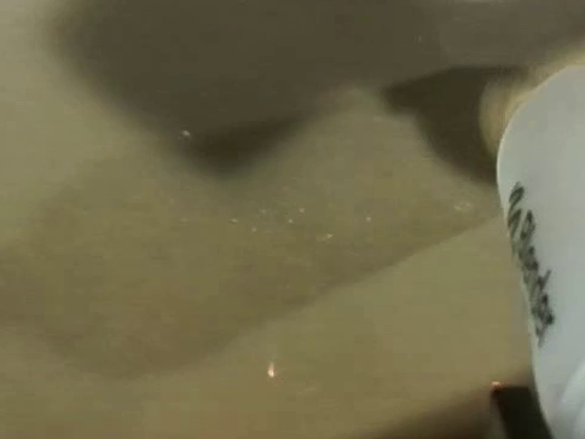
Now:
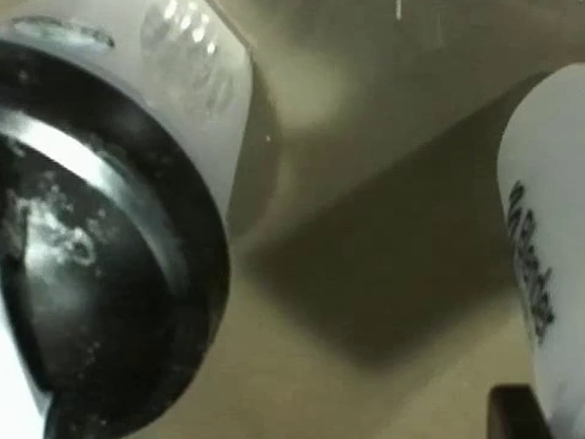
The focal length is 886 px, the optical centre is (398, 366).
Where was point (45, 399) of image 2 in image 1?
out of view
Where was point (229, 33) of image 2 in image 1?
out of view
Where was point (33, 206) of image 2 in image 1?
out of view
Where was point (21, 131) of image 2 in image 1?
out of view
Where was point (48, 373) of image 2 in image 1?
out of view
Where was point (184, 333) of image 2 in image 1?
out of view
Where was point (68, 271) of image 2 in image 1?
out of view
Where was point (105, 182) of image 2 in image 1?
out of view
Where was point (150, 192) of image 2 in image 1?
out of view
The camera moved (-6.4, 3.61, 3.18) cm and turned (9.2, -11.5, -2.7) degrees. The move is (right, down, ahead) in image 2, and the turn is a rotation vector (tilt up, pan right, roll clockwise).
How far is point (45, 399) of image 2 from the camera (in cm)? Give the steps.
Same point in image 1: out of view, so can't triangulate
Estimated depth ≈ 17.9 cm
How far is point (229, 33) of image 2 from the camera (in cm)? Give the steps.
Same point in image 1: out of view, so can't triangulate
Estimated depth ≈ 28.5 cm
